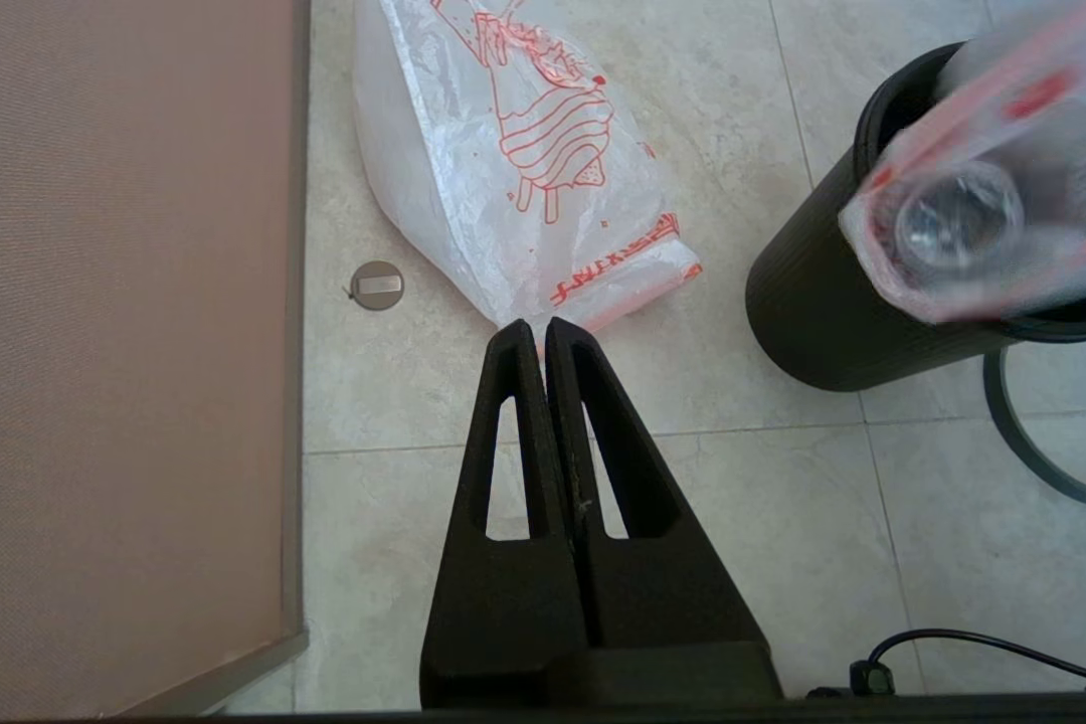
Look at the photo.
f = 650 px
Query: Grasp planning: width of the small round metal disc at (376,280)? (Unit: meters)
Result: About 0.057 m, judging by the image.
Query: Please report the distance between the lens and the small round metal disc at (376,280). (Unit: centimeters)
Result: Maybe 72.9 cm.
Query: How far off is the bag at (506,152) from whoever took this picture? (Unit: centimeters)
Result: I'd say 67.2 cm.
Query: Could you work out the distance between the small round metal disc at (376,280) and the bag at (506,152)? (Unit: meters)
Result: Close to 0.198 m.
